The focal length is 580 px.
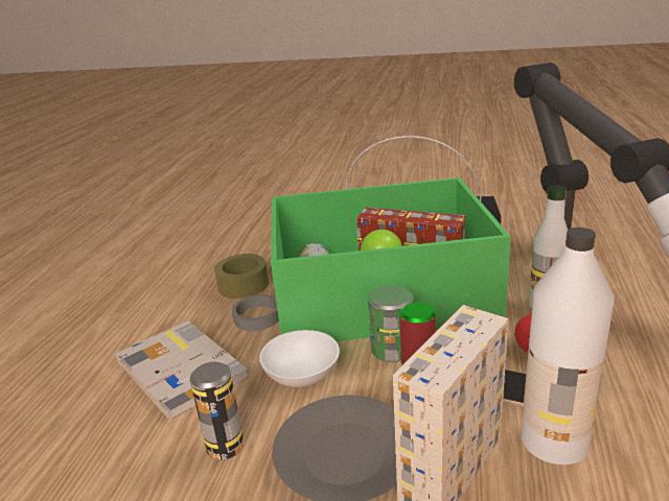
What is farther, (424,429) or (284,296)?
(284,296)

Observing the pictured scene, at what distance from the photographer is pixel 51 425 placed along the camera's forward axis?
89.1 cm

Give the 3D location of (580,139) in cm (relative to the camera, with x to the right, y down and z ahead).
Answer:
(82.9, -37.5, 195.5)

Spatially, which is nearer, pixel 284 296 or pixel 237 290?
pixel 284 296

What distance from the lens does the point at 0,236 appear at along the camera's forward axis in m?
1.579

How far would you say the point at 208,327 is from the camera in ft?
3.615

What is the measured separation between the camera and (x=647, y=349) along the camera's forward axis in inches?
37.22

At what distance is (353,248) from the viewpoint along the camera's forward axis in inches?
50.32

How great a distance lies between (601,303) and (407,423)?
255mm

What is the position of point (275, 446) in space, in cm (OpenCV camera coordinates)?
(-8.0, 26.7, 79.3)

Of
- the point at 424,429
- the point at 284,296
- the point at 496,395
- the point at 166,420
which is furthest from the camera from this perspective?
the point at 284,296

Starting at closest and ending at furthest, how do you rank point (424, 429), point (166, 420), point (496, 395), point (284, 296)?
point (424, 429), point (496, 395), point (166, 420), point (284, 296)

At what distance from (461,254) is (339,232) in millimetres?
351

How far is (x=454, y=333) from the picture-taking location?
0.689 meters

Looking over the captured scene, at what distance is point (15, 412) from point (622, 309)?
1046 millimetres

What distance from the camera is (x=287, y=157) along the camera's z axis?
2024mm

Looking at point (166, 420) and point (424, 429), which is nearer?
point (424, 429)

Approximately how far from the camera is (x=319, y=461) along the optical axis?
0.781 m

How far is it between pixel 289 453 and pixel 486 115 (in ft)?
6.112

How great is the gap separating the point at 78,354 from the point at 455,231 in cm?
71.8

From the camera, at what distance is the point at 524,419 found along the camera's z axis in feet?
2.538

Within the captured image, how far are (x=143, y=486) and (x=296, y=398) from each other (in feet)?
0.817

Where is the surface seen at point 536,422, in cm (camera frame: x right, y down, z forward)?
(25.9, 22.0, 74.3)
